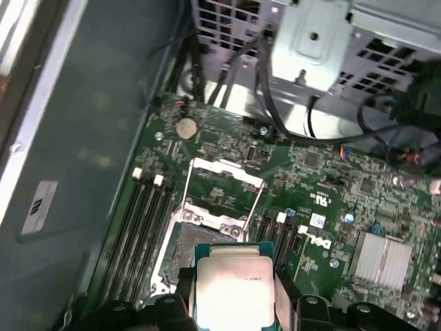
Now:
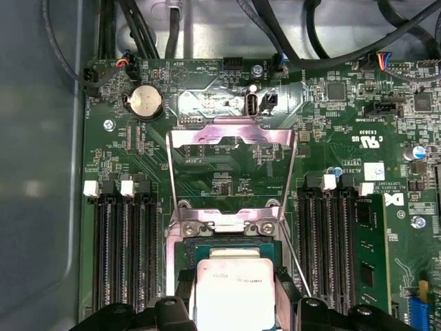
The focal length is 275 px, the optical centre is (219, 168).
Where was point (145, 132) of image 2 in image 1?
[180, 147]
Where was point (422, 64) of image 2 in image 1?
[375, 161]
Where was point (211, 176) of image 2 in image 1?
[211, 188]
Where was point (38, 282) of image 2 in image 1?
[94, 217]
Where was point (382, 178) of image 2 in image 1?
[321, 226]
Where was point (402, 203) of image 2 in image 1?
[328, 247]
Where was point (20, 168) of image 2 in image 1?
[107, 153]
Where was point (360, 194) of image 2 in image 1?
[298, 231]
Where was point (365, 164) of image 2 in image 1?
[313, 214]
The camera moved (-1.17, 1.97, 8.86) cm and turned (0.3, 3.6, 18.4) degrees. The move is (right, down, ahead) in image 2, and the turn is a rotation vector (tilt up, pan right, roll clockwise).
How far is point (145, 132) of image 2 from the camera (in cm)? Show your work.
In image 1: (180, 147)
Lens distortion: small
Without the rotation = (180, 147) rotated by (-0.3, -3.6, -18.4) degrees = (158, 164)
Parallax in y = 164 - 132 = 32 px
Pixels from centre = 164 - 168 = -4 px
Depth = (focal length × move down - pixels from centre × move ahead) / parallax = (275 × 1.97 - (-4) × 8.86) / 32 = (541.75 - (-35.44)) / 32 = 577.19 / 32 = 18.0 cm
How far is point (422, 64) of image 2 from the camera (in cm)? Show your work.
In image 1: (375, 161)
Lens distortion: small
Without the rotation = (375, 161) rotated by (-0.3, -3.6, -18.4) degrees = (344, 118)
Parallax in x = 344 - 422 = -78 px
Pixels from centre = 344 - 219 = 125 px
Depth = (focal length × move right - pixels from centre × move ahead) / parallax = (275 × (-1.17) - 125 × 8.86) / (-78) = (-321.75 - 1107.5) / (-78) = -1429.25 / (-78) = 18.3 cm
